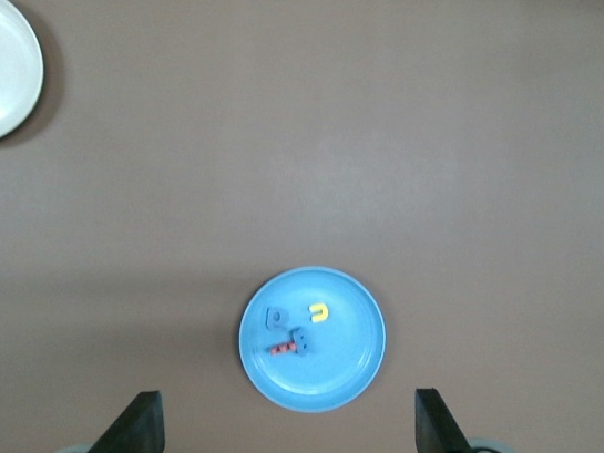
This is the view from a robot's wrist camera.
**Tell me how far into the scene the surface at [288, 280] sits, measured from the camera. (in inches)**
23.1 in

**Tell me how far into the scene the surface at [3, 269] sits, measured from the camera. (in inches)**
22.8 in

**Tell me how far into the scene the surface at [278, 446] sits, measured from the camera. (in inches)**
23.4 in

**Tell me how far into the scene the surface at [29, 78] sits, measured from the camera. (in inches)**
22.5 in

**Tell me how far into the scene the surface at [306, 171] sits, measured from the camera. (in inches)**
23.5 in

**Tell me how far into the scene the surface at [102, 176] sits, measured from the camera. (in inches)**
23.0 in

